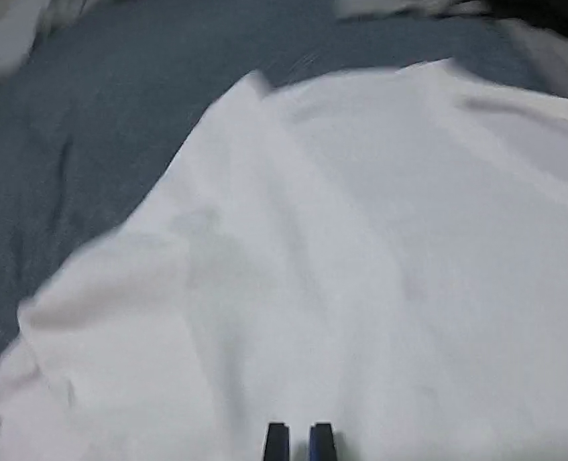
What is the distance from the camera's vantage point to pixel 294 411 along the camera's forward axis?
0.422ft

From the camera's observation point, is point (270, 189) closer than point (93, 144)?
Yes

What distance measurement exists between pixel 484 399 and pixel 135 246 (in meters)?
0.17

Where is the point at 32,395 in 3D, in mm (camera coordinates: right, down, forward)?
(-126, 73, 165)

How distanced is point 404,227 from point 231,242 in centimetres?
7.6

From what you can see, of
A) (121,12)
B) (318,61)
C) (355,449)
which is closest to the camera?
(355,449)

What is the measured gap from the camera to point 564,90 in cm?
23.8

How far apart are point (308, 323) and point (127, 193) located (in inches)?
6.49

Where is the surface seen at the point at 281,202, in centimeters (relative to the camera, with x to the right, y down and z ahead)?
(-0.1, -1.3, 19.3)

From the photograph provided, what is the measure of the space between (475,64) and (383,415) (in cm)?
27.6

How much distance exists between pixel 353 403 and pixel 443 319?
0.149 feet

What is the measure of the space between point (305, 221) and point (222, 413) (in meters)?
0.09

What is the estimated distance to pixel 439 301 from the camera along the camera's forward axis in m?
0.14

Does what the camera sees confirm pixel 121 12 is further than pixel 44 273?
Yes

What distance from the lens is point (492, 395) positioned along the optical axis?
117 mm

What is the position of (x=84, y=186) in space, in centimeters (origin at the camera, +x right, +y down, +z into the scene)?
(-14.6, -3.9, 28.0)

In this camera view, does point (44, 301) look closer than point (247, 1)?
Yes

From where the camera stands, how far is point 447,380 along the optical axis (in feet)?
0.40

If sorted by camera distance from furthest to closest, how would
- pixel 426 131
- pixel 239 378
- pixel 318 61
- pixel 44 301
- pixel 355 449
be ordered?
pixel 318 61
pixel 426 131
pixel 44 301
pixel 239 378
pixel 355 449

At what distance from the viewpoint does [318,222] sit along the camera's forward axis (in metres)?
0.18

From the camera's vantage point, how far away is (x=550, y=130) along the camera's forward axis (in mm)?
205

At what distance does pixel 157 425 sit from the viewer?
0.451 feet

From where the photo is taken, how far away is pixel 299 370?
5.43 inches
